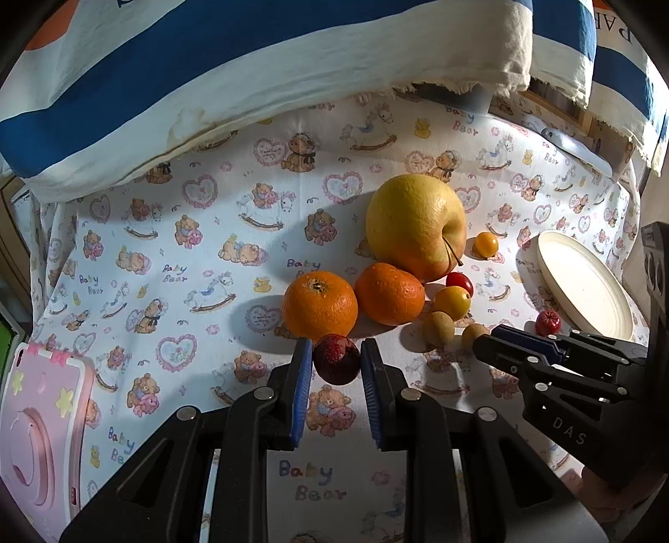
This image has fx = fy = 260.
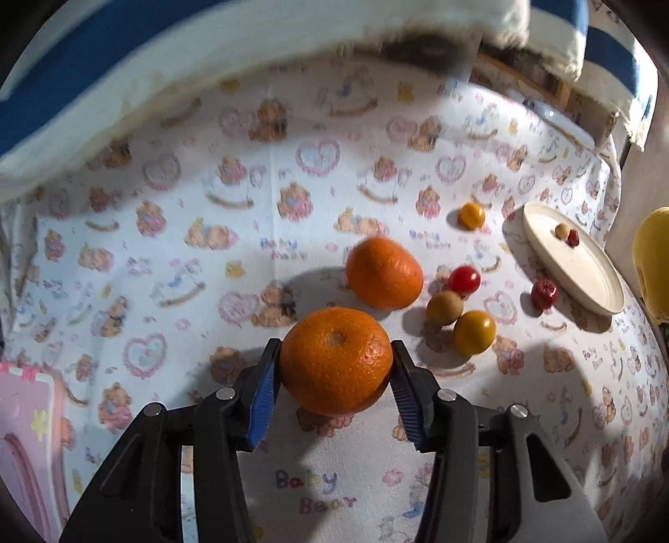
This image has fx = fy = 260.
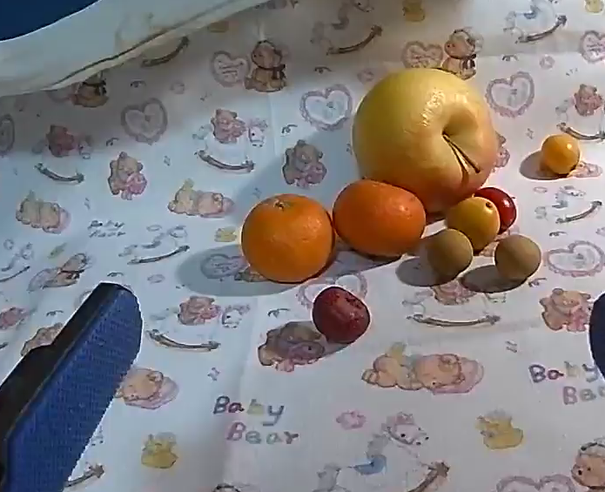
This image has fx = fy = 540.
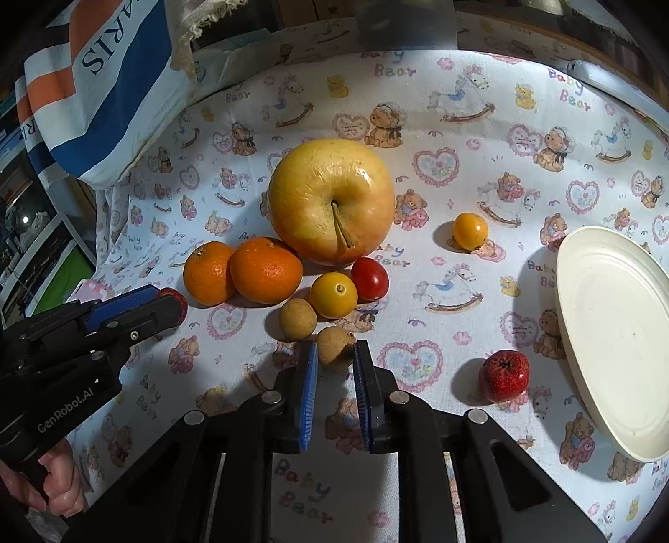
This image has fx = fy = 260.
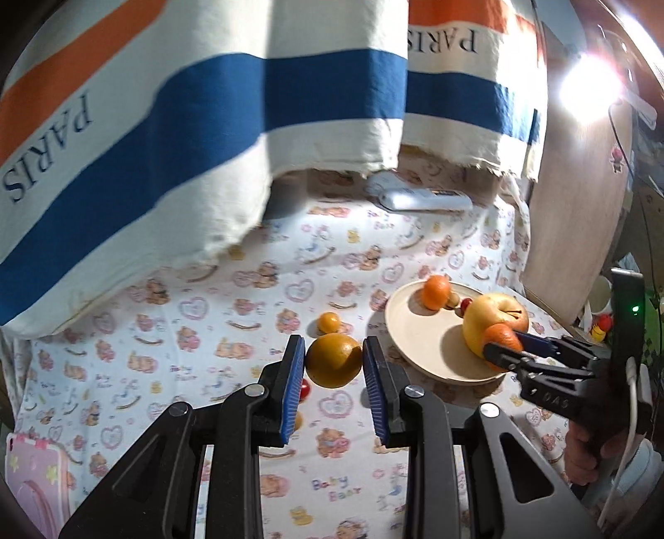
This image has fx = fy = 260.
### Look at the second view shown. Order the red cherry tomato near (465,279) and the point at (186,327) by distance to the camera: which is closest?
The point at (186,327)

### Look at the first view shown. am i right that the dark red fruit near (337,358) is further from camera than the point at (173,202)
No

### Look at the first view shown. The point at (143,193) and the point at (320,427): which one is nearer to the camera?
The point at (320,427)

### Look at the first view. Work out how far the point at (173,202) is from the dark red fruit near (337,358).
0.206 m

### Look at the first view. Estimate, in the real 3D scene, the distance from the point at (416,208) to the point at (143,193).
0.242 m

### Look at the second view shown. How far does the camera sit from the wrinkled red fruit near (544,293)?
0.164 m

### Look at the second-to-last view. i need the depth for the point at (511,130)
0.121 m

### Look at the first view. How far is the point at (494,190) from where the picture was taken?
0.224 m

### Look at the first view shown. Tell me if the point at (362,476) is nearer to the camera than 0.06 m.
No

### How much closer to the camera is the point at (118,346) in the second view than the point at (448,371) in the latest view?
0.135 m

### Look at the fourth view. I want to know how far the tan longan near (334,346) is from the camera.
0.121 m

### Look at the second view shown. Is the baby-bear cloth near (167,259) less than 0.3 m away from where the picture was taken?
Yes

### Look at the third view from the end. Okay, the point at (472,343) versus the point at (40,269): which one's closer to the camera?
The point at (472,343)

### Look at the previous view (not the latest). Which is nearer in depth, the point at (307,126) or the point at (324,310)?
The point at (324,310)

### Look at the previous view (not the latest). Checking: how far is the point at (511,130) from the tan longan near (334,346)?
0.181 m

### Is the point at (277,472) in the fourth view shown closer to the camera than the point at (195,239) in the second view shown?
Yes

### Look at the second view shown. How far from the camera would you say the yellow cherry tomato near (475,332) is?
0.134 m

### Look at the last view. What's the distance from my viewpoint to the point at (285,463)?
0.180 m

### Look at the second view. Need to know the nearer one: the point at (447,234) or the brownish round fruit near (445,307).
The brownish round fruit near (445,307)

